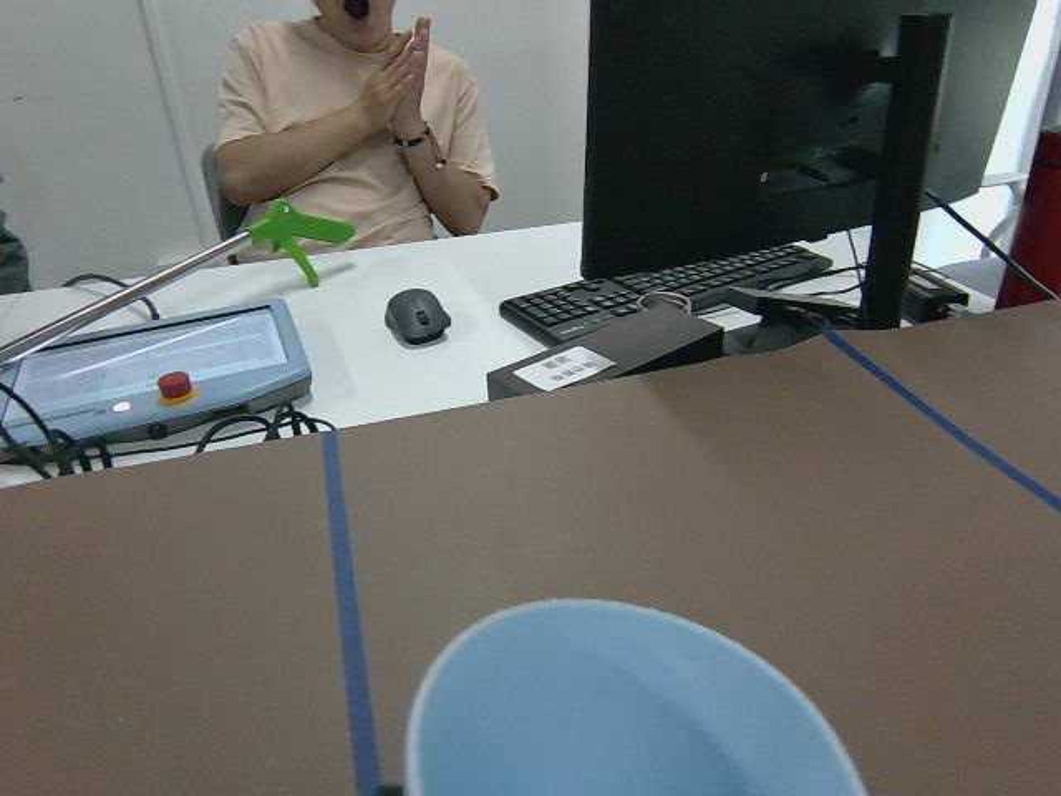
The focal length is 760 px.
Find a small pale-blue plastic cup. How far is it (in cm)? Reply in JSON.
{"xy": [561, 697], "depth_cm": 18.3}
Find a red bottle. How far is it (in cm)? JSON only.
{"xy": [1036, 236], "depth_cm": 75.5}
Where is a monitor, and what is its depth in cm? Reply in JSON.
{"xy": [738, 125], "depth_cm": 64.7}
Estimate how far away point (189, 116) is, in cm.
197.4
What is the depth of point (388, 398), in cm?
76.8
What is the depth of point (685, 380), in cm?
57.5
